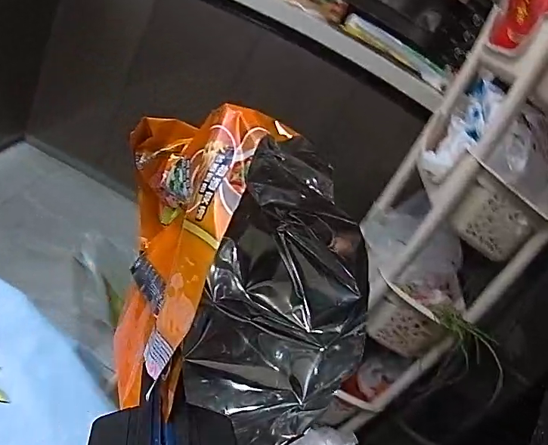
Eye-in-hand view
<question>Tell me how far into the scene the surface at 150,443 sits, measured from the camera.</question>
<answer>8.6 cm.</answer>
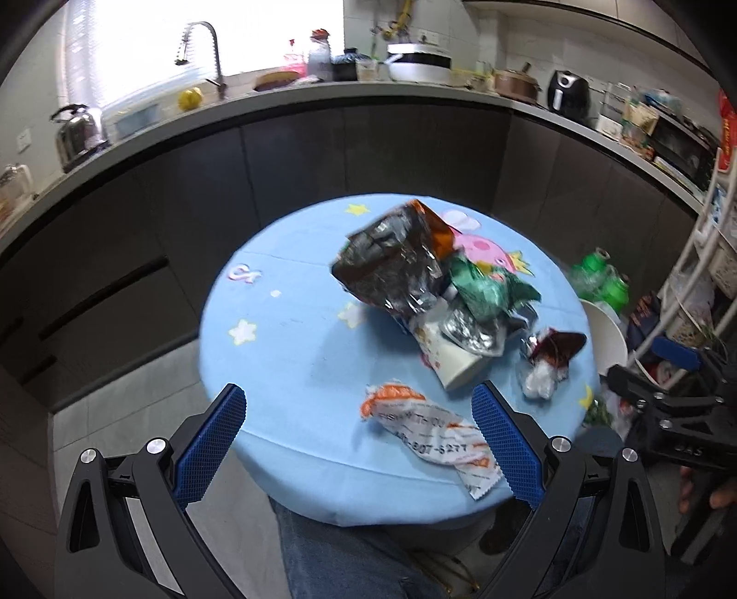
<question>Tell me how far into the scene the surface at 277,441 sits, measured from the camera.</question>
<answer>23.2 cm.</answer>
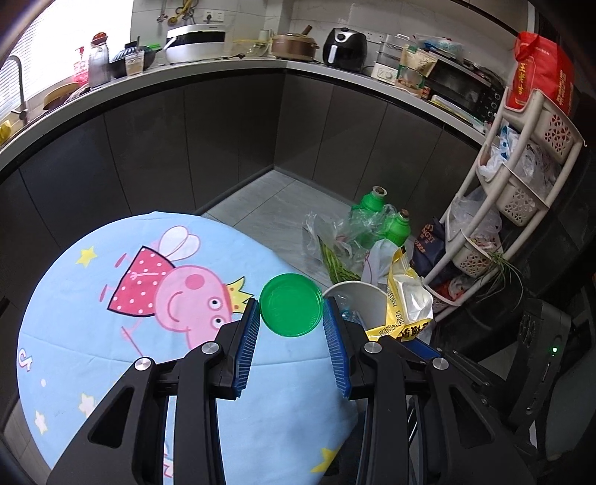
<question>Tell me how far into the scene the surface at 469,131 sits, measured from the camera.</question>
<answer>72.2 cm.</answer>
